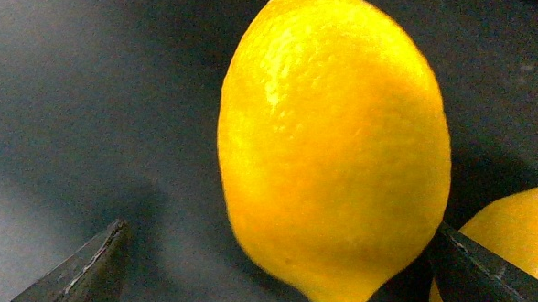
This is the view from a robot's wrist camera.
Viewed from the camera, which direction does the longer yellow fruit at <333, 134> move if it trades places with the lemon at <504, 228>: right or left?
right
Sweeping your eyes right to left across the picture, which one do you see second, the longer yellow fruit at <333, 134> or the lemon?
the longer yellow fruit
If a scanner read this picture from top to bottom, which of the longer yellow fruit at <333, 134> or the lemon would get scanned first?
the longer yellow fruit
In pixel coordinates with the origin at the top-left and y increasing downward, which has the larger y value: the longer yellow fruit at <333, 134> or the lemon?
the lemon
